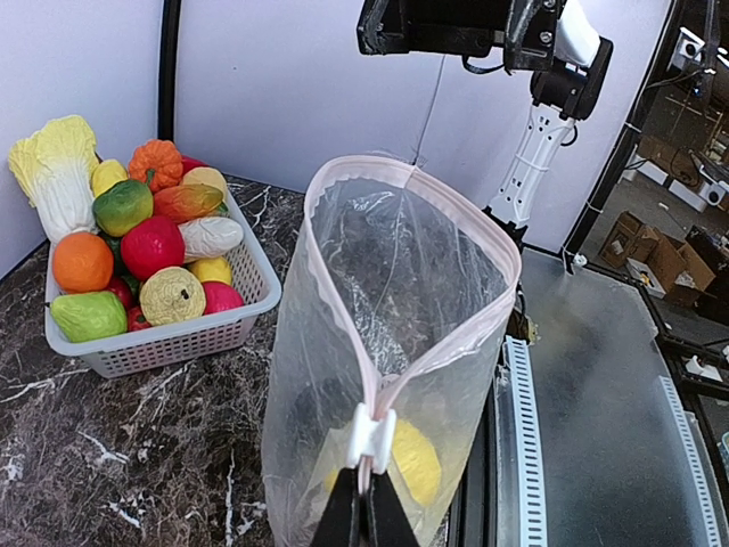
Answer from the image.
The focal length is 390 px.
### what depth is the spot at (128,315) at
0.387 m.

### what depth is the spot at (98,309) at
0.334 m.

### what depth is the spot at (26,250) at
0.509 m.

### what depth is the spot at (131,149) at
0.750 m.

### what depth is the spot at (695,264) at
2.476 m.

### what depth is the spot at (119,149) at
0.705 m.

